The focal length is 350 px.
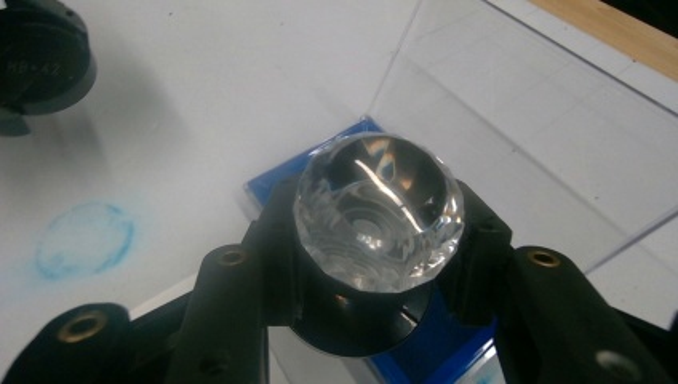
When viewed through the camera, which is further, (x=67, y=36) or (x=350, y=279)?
(x=67, y=36)

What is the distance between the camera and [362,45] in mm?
276

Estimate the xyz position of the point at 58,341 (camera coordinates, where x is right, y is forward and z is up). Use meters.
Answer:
(-0.044, 0.054, -0.023)

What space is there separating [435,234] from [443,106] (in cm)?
18.2

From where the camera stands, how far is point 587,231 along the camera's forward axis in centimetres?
19.2

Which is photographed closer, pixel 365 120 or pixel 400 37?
pixel 365 120

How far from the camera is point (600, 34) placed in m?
0.317

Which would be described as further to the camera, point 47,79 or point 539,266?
point 47,79

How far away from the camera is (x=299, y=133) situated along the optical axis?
0.739 ft

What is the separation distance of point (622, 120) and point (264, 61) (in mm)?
258

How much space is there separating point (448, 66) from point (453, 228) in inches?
8.61

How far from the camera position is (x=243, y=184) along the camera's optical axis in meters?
0.204

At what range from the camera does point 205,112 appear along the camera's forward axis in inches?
9.20

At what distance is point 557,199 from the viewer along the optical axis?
0.203 m

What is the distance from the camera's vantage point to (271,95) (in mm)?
244

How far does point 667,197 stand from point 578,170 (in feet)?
0.165

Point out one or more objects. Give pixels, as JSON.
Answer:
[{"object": "clear faceted knob", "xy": [379, 212]}]

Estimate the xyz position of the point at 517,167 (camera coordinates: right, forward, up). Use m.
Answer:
(0.111, 0.215, 0.015)
